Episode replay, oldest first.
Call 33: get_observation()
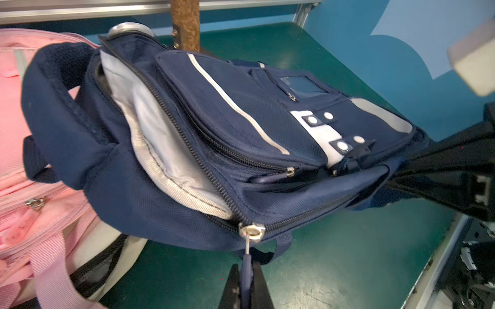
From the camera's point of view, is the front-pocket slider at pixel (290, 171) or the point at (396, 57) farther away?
The point at (396, 57).
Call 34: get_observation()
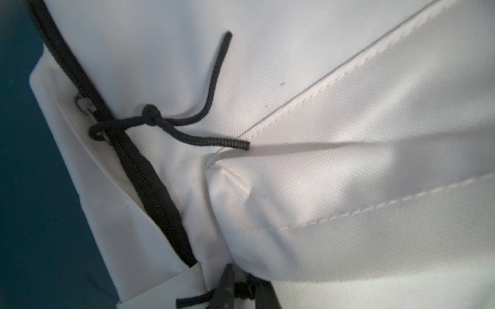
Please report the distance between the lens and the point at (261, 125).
3.1 inches.
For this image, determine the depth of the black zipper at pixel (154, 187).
3.7 inches.
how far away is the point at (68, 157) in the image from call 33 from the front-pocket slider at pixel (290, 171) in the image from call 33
7.0 inches.
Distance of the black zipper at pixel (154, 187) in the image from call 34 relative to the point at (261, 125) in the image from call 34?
2.6 inches.
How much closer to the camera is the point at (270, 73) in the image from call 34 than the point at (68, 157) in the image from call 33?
1.9 inches.
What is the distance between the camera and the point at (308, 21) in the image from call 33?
24.2 inches.
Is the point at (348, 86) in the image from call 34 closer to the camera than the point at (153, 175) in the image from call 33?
Yes.
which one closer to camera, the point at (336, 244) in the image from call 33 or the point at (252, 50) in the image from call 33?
The point at (336, 244) in the image from call 33.
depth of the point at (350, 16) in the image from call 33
20.5 inches.
